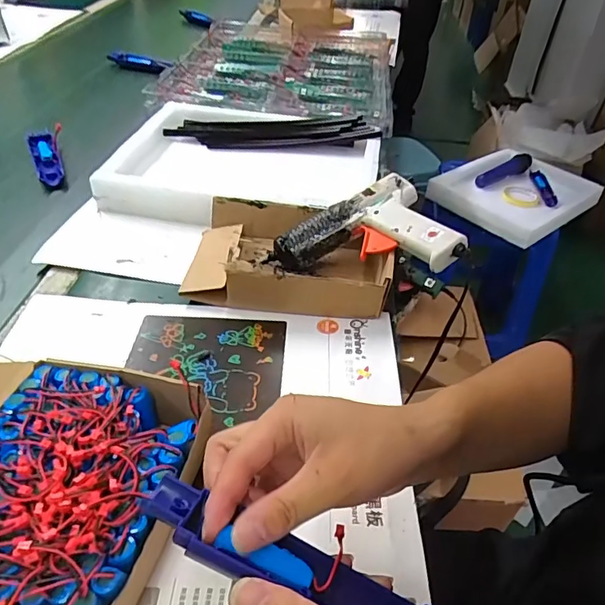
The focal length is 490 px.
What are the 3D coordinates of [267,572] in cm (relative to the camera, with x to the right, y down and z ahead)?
(-1.6, 12.5, 21.5)

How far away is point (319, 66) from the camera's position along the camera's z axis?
103.2 cm

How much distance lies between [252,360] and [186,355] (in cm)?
6.3

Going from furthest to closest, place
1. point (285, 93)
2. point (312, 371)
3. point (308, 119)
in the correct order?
point (285, 93), point (308, 119), point (312, 371)

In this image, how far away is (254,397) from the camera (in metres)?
0.434

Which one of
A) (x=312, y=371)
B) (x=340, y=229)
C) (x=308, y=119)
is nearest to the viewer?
(x=312, y=371)

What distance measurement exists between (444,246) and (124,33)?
4.099 feet

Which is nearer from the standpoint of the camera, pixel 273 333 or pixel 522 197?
pixel 273 333

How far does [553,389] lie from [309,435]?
0.640 feet

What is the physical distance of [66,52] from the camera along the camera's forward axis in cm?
126.4

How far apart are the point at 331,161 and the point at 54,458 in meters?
0.606

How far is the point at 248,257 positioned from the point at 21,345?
0.253 m

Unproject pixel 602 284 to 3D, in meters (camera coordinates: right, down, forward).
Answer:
(1.053, -0.061, 1.654)

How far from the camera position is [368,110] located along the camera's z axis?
2.983 ft

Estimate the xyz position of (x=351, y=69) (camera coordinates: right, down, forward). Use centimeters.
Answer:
(10.3, -46.6, 103.6)

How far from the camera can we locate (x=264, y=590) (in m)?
0.203

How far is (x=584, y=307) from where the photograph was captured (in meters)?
1.666

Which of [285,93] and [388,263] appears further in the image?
[285,93]

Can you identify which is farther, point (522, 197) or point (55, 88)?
point (55, 88)

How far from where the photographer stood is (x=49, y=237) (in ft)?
1.980

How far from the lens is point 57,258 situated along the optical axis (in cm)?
56.7

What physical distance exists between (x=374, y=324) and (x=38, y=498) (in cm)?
32.7

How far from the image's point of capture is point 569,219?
3.459ft
